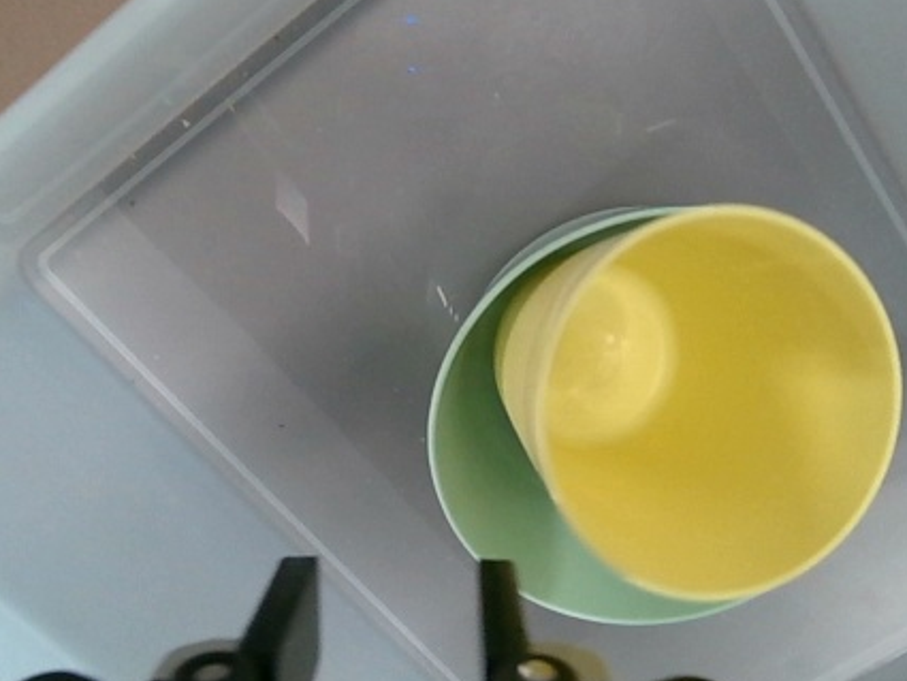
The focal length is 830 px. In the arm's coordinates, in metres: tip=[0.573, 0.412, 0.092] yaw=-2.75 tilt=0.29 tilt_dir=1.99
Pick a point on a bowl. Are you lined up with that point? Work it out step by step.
Bowl: pixel (485, 479)
Going straight down, the gripper lands at: (411, 379)
Error right in the picture ≈ 0.022 m
Error up in the picture ≈ -0.020 m
Picture right, in the arm's axes = (cos(yaw), sin(yaw)) = (cos(-2.75), sin(-2.75)) = (-0.924, -0.382)
Picture up, in the arm's axes = (-sin(yaw), cos(yaw)) = (0.382, -0.924)
Move = error right × picture right + error up × picture up = 0.022 × (-0.924, -0.382) + (-0.020) × (0.382, -0.924) = (-0.028, 0.010) m
Target = tip + move = (0.573, 0.412) + (-0.028, 0.010) = (0.545, 0.422) m
Length of the move = √((-0.028)² + 0.010²) = 0.030 m
Lined up (within 0.02 m)? 0.030 ≥ 0.02, so no
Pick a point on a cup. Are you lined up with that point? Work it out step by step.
Cup: pixel (720, 415)
Going straight down, the gripper lands at: (411, 379)
Error right in the picture ≈ 0.087 m
Error up in the picture ≈ 0.001 m
Picture right, in the arm's axes = (cos(yaw), sin(yaw)) = (cos(-2.75), sin(-2.75)) = (-0.924, -0.382)
Picture up, in the arm's axes = (-sin(yaw), cos(yaw)) = (0.382, -0.924)
Move = error right × picture right + error up × picture up = 0.087 × (-0.924, -0.382) + 0.001 × (0.382, -0.924) = (-0.080, -0.034) m
Target = tip + move = (0.573, 0.412) + (-0.080, -0.034) = (0.493, 0.378) m
Length of the move = √((-0.080)² + (-0.034)²) = 0.087 m
Lined up (within 0.02 m)? 0.087 ≥ 0.02, so no
